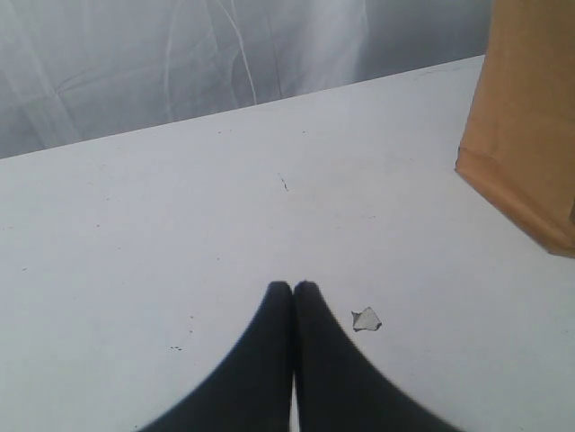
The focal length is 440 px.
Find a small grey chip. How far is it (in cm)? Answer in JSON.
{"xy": [367, 319], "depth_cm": 32.6}
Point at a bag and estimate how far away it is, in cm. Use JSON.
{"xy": [530, 134], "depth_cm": 33.7}
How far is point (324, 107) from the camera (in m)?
0.664
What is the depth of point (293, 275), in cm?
37.5
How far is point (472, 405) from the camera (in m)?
0.263
